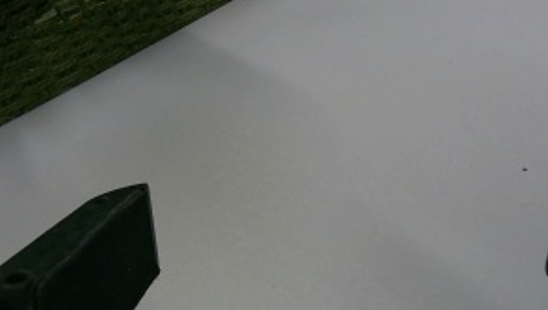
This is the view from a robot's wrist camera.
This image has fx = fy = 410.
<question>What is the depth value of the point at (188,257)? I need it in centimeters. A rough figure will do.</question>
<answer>Roughly 24 cm.</answer>
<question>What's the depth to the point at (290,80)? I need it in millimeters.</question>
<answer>It's about 344 mm away.</answer>
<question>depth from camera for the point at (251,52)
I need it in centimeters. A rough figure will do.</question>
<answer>Around 39 cm.</answer>
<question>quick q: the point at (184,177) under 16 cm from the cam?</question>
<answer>no</answer>
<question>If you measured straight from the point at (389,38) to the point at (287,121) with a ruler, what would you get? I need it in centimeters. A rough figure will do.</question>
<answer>I get 13 cm.</answer>
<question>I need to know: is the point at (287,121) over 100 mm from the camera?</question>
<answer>yes</answer>
